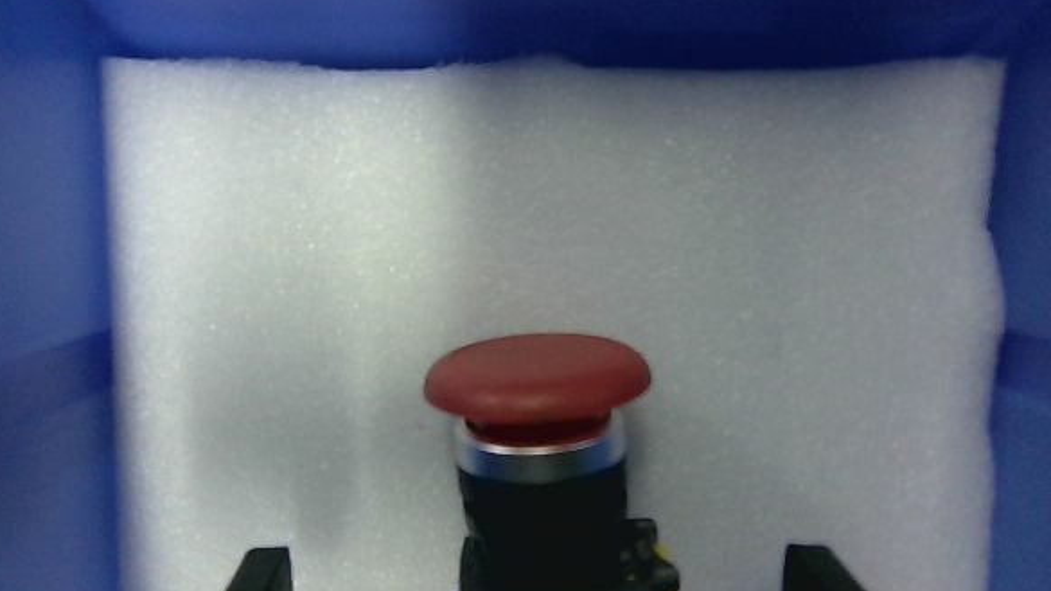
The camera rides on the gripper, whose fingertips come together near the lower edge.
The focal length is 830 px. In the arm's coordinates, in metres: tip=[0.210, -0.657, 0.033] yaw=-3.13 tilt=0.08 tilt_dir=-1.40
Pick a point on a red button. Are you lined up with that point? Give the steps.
Red button: pixel (541, 388)
Going straight down, the gripper lands at: (545, 566)
Gap right in the image ~ -0.002 m
Gap up in the image ~ 0.040 m
Image right, in the arm's axes = (cos(yaw), sin(yaw)) = (cos(-3.13), sin(-3.13)) = (-1.000, -0.012)
Image up, in the arm's axes = (-sin(yaw), cos(yaw)) = (0.012, -1.000)
Move = gap right * image right + gap up * image up = -0.002 * (-1.000, -0.012) + 0.040 * (0.012, -1.000) = (0.002, -0.040) m
New position = tip + move = (0.210, -0.657) + (0.002, -0.040) = (0.212, -0.697) m
Length of the move = sqrt(0.002**2 + (-0.040)**2) = 0.040 m
Lined up (within 0.02 m)? 0.040 >= 0.02, so no
